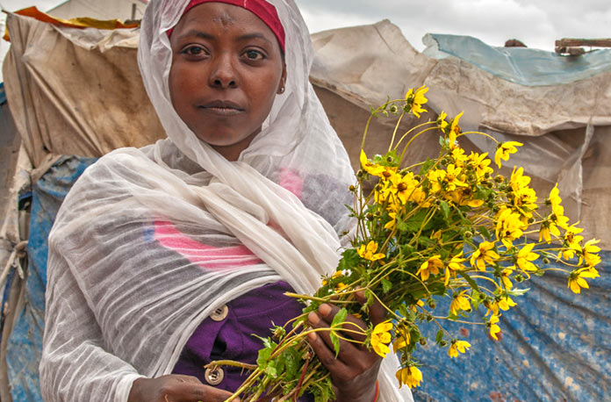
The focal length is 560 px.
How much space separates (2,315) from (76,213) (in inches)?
109

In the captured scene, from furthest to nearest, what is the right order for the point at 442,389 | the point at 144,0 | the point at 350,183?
the point at 144,0 > the point at 442,389 > the point at 350,183

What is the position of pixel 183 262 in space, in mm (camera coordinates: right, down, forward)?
(-298, 152, 1381)

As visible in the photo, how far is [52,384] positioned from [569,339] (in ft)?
9.45

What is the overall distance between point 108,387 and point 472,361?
263 cm

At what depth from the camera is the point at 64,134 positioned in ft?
13.0

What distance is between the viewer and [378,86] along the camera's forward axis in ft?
12.3

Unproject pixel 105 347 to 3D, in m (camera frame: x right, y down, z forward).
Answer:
(-0.50, 0.36, 1.40)

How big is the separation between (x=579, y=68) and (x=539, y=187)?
0.94 meters

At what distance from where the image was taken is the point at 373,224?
110 cm

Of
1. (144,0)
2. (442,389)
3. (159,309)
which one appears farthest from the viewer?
(144,0)

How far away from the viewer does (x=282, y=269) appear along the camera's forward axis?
138 cm

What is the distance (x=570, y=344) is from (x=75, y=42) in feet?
12.2

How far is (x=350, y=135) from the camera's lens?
12.8 feet

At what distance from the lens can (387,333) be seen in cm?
97

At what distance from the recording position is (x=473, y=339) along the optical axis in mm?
3396

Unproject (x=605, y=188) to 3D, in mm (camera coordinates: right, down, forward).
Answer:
(1846, -78, 3467)

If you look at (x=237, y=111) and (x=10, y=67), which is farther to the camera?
(x=10, y=67)

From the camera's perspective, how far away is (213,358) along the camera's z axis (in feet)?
4.25

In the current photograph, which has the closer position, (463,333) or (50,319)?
(50,319)

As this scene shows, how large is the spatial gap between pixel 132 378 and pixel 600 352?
2.86 meters

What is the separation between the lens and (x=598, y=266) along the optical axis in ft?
10.7
